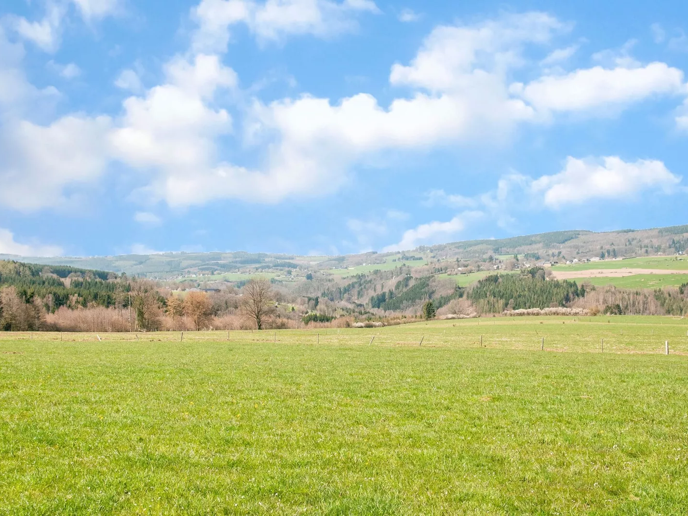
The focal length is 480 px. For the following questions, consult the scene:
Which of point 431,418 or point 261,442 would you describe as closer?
point 261,442

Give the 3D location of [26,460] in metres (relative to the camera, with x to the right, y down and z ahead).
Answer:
(-7.51, 4.80, 11.19)

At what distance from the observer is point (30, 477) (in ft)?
33.1

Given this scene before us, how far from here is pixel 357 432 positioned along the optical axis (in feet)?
48.4

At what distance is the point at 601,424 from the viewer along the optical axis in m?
16.2

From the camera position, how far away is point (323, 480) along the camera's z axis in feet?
34.9

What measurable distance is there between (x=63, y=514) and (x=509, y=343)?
67172mm

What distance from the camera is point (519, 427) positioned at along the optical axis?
15.8 m

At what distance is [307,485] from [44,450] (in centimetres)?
702

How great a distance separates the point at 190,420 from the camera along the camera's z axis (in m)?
15.8

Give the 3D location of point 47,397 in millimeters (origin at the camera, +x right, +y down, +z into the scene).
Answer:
(-11761, 5533, 18820)

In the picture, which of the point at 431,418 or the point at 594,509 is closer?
the point at 594,509

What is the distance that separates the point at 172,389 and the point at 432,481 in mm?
14983

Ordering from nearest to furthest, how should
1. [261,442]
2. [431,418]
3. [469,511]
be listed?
[469,511]
[261,442]
[431,418]

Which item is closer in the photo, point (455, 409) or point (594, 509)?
point (594, 509)

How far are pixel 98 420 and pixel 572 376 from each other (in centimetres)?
2531

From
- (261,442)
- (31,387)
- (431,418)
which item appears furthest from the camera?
(31,387)

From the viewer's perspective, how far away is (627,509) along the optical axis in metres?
9.31

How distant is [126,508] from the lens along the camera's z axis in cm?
889

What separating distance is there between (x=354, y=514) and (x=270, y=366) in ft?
81.5

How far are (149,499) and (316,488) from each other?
329 cm

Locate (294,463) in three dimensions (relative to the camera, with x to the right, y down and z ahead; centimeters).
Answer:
(-121, 500, 1168)

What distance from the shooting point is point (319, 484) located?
33.9 feet
